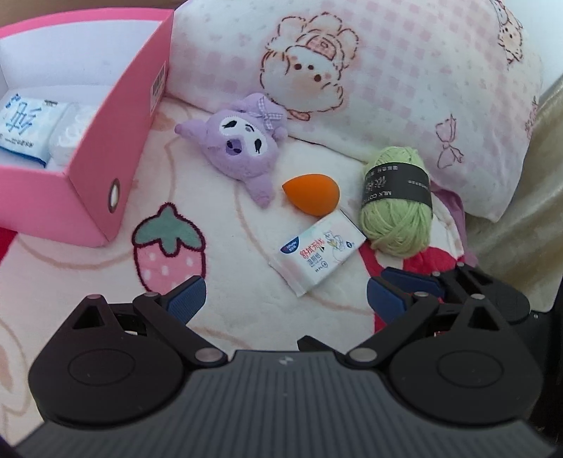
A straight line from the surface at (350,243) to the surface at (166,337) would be 0.189 m long.
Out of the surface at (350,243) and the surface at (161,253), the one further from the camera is the surface at (350,243).
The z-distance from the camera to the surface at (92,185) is 0.118 m.
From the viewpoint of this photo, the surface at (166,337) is 0.067 m away.
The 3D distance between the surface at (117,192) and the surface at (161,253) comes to 0.058 m.
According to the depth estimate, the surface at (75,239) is 0.150 m from the camera.
